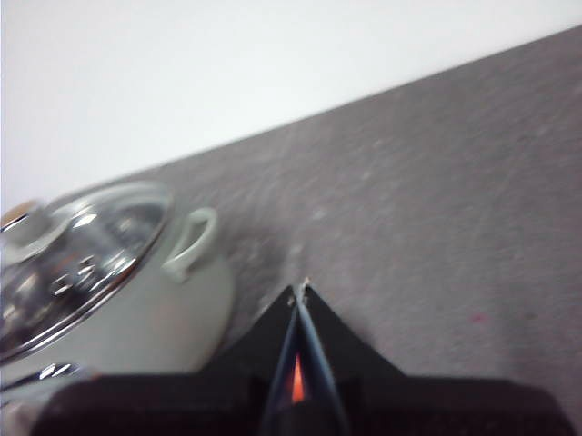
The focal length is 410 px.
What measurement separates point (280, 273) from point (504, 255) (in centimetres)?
22.5

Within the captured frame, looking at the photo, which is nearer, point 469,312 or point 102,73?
point 469,312

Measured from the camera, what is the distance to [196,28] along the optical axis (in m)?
0.73

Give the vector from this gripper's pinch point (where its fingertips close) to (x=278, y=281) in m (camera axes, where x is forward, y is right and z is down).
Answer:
(0.317, -0.021, 0.045)

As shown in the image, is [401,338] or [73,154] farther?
[73,154]

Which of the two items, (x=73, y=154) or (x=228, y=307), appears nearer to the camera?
(x=228, y=307)

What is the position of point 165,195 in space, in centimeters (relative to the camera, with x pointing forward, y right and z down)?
(40.9, -13.3, -2.1)

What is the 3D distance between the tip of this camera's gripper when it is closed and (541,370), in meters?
0.23

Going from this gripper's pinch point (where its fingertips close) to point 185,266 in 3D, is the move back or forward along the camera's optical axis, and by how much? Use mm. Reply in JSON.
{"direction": "forward", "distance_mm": 206}

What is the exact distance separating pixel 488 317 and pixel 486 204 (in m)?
0.14

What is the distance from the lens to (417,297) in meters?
0.36

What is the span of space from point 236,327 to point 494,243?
26.1cm

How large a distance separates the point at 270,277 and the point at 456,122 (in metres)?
0.33

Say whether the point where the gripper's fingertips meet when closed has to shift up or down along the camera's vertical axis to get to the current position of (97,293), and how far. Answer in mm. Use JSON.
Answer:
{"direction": "down", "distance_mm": 31}

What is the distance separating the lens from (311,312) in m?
0.11

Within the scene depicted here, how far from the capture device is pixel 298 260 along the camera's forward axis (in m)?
0.47

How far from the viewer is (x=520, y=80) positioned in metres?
0.58

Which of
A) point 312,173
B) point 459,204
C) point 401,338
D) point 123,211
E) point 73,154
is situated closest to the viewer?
point 401,338

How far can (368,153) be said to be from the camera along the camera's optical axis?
0.59m

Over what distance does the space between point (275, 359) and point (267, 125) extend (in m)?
0.78

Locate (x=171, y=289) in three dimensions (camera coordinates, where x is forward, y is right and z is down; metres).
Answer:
(0.340, -0.105, 0.060)

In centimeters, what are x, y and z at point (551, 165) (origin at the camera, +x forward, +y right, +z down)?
(42.0, 25.8, -5.2)

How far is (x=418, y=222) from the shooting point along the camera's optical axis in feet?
1.42

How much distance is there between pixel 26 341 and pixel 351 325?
250 mm

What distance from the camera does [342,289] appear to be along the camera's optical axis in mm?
404

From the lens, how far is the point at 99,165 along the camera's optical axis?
0.96 meters

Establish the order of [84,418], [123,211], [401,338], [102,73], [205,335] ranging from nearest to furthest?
[84,418]
[401,338]
[205,335]
[123,211]
[102,73]
